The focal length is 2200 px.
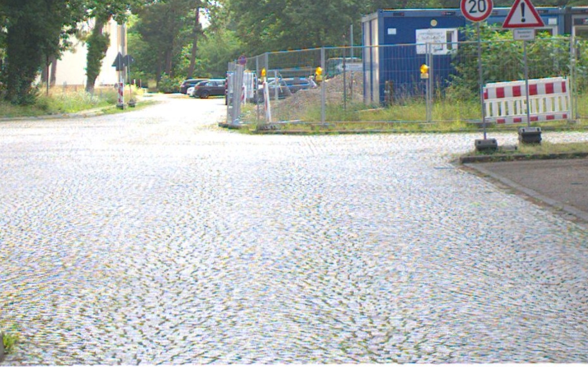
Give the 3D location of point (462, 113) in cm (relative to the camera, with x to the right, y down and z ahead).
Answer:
(407, -167, 5328)

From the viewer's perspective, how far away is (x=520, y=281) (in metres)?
17.4

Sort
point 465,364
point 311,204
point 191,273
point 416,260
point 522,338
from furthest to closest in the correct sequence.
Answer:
point 311,204, point 416,260, point 191,273, point 522,338, point 465,364

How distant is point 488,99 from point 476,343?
41.9m

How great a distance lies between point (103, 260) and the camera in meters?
17.9

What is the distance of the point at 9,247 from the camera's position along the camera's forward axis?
19.0 metres

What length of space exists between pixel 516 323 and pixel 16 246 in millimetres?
6031

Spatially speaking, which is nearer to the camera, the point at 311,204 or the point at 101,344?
the point at 101,344

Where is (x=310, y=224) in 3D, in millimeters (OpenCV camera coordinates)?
(170, 411, 22410)

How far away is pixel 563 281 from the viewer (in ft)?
57.3

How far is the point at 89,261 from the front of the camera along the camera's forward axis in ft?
58.6

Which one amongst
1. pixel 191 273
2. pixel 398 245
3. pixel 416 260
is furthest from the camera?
pixel 398 245

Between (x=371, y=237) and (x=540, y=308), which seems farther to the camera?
(x=371, y=237)

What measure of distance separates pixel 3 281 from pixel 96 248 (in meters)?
3.12

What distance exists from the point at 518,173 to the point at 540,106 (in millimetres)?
15706

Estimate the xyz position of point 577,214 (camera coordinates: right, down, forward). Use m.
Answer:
(3.30, 0.36, 25.72)

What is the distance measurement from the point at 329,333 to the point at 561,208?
1375cm

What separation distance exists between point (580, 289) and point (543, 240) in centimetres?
459

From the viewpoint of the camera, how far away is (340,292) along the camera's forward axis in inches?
638

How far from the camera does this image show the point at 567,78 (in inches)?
1971

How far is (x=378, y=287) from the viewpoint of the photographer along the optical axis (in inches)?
653

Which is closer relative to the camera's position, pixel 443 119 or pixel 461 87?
pixel 443 119

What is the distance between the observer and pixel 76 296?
598 inches
